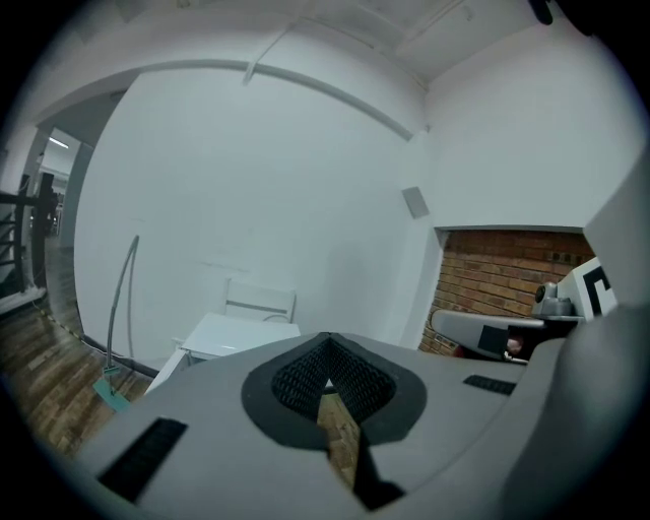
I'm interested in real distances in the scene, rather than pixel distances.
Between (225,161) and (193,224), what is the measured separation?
341mm

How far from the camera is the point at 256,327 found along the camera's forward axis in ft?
1.998

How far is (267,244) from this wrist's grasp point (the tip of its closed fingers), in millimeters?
686

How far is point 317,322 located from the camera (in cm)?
85.0

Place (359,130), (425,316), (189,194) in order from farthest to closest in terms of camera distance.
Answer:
(425,316) → (359,130) → (189,194)

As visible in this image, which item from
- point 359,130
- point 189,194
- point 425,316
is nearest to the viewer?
point 189,194

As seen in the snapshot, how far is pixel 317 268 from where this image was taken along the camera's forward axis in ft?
2.667

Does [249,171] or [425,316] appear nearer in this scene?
[249,171]

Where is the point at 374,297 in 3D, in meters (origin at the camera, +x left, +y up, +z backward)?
(-0.309, -0.248, -0.966)

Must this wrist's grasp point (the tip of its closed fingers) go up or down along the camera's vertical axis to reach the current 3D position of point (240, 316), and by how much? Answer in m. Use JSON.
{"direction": "down", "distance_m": 0.231}

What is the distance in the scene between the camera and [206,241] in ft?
2.020

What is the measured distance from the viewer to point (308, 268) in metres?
0.796

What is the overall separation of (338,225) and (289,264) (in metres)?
0.333

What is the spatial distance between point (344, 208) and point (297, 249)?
1.133 ft

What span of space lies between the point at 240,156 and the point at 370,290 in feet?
3.443

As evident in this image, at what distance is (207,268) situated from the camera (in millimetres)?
631

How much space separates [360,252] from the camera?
88.8 centimetres

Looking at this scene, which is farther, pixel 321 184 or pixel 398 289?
pixel 398 289

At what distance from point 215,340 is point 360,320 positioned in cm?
80.6

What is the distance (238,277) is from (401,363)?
0.779 m

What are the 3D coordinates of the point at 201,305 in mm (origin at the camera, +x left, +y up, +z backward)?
(633, -233, -632)

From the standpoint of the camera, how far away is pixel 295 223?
74.6cm

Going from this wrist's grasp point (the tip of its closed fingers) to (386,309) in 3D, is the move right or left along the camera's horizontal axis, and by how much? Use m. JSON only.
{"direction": "right", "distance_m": 0.412}

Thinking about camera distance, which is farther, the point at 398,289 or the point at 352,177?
the point at 398,289

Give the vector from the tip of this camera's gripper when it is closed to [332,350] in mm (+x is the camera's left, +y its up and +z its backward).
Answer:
(4, -10, 13)

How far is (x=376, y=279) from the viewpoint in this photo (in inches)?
37.51

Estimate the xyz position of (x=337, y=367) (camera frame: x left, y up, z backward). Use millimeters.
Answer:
(-7, -73, -92)
